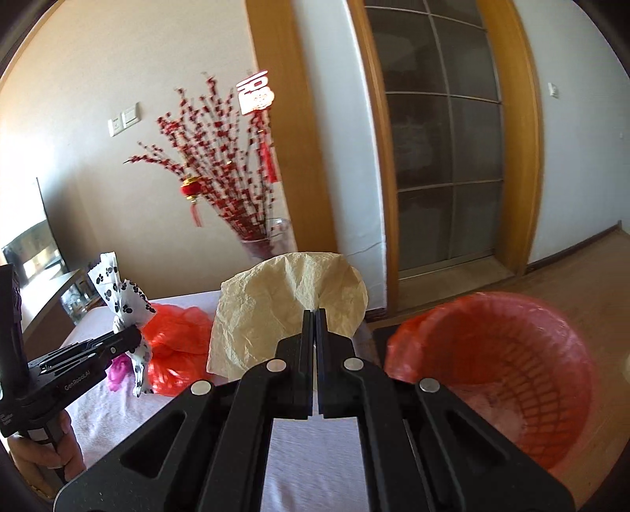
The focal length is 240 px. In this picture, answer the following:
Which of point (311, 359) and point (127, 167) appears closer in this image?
point (311, 359)

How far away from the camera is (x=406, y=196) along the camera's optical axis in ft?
3.946

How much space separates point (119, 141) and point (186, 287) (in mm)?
756

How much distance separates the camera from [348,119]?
754mm

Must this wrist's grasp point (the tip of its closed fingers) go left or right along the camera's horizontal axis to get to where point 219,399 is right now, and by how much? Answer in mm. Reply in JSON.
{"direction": "left", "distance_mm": 33}

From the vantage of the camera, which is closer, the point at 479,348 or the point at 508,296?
the point at 508,296

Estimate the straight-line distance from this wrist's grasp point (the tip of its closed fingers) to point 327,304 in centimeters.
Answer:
1.2

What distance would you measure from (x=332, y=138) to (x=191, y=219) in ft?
2.067

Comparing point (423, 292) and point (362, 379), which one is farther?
point (423, 292)

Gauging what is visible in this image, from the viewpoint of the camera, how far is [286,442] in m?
0.185

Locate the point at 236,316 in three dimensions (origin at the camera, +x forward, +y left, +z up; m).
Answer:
(0.131, 0.044, -0.034)

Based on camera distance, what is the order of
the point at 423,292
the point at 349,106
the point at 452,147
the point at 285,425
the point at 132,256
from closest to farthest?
the point at 285,425, the point at 349,106, the point at 132,256, the point at 452,147, the point at 423,292

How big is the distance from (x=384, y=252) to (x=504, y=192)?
1014 mm

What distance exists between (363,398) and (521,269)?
170.3 centimetres

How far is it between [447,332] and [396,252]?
754 millimetres

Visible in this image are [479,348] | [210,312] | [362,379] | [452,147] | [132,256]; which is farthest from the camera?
[452,147]

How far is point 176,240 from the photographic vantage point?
3.044 ft

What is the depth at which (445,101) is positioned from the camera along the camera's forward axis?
0.948 metres

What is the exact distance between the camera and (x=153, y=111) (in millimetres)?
662

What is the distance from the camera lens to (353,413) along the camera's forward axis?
0.214ft

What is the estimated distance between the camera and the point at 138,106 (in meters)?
0.636

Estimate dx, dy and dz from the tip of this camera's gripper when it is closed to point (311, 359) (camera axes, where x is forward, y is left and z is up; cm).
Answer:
(-4.3, 0.2, -0.3)

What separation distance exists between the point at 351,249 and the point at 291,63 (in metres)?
0.764

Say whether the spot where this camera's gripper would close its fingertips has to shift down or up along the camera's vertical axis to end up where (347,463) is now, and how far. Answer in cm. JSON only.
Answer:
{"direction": "down", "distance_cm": 15.0}

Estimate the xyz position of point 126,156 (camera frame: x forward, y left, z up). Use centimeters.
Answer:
(72.6, 78.9, 41.6)

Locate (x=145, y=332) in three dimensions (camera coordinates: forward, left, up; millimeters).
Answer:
(277, 246, -111)

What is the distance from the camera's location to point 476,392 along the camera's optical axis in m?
0.321
